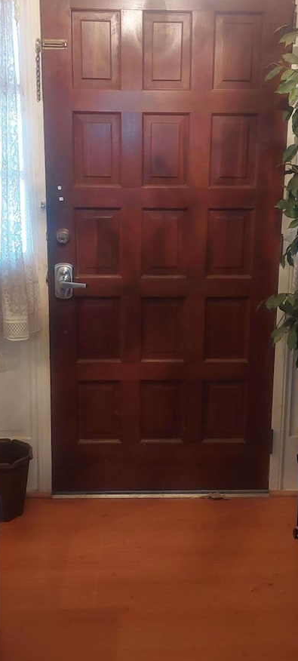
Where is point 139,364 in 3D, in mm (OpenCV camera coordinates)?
(-39, 147, 3212)

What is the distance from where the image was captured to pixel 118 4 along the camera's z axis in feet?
9.37

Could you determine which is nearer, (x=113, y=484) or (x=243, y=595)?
(x=243, y=595)

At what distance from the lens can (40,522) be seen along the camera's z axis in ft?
10.2

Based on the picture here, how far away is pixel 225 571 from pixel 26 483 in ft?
3.12

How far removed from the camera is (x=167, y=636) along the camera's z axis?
2405 millimetres

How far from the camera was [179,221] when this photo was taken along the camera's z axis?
10.0 feet

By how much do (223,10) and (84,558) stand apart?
221cm

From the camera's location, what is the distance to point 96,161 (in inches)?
118

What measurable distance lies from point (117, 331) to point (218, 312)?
0.45 meters

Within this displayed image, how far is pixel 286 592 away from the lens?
264 centimetres

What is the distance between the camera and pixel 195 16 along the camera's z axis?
288cm

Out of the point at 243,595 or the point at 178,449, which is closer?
the point at 243,595

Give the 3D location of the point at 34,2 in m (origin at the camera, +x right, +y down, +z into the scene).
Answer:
(-0.45, -1.28, 2.86)

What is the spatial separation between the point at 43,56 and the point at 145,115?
46 centimetres

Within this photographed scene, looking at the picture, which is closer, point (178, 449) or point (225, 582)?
point (225, 582)

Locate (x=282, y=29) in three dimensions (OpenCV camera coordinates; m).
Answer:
(0.53, -1.19, 2.86)

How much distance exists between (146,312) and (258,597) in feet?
4.07

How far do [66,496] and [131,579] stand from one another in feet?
2.33

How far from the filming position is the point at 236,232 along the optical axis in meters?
3.08

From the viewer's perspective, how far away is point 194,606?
8.40ft
